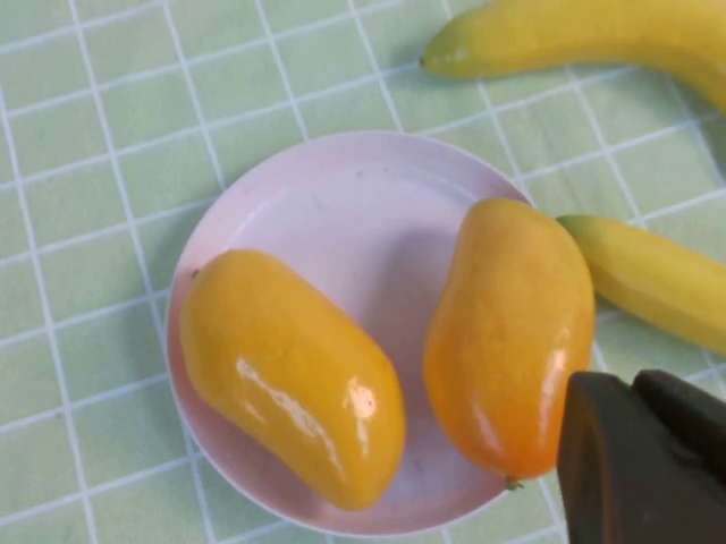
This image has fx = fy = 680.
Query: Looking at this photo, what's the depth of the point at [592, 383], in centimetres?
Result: 10.6
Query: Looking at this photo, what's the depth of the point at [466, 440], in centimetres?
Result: 25.8
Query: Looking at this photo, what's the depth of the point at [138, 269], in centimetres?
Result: 33.6
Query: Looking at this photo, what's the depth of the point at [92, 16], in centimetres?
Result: 37.7
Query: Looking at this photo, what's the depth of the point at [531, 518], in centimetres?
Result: 29.8
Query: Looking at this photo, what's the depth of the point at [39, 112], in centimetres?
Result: 36.1
